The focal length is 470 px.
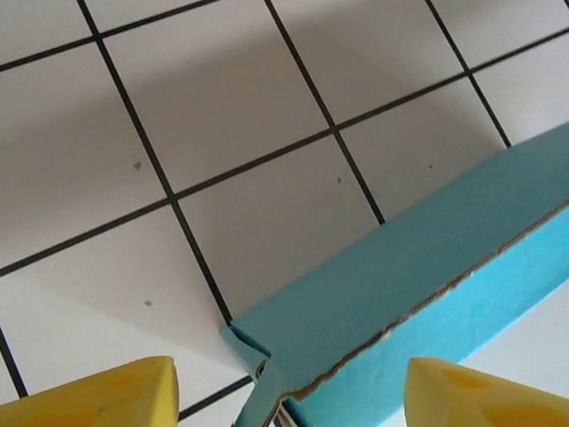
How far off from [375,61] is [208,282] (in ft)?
0.54

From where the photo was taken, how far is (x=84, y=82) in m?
0.25

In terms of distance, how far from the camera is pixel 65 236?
234 millimetres

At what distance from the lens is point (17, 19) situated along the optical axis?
0.25 m

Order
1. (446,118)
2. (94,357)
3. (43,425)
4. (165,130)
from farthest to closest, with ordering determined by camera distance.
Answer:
(446,118)
(165,130)
(94,357)
(43,425)

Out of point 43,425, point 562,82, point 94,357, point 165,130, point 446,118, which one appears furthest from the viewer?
point 562,82

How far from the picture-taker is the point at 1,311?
0.731 ft

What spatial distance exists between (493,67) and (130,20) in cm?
22.5

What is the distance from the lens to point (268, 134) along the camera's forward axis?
0.27 m

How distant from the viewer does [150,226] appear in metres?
0.24

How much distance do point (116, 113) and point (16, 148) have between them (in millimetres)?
53

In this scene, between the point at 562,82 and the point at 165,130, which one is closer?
the point at 165,130

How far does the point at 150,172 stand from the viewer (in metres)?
0.25

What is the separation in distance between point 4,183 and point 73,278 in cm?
6.0

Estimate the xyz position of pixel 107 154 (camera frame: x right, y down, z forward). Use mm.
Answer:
(-92, -31, 246)

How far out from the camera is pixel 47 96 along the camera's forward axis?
24.6cm

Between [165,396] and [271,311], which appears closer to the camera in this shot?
[165,396]

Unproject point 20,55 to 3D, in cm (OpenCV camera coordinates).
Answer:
(-14.0, -8.4, 24.7)

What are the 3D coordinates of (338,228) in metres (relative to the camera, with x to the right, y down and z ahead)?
(0.030, 0.008, 0.262)

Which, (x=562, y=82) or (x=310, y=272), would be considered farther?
(x=562, y=82)

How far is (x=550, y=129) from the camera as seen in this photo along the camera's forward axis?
11.83 inches

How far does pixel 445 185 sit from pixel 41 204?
22.1 cm

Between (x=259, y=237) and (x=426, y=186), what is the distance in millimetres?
103
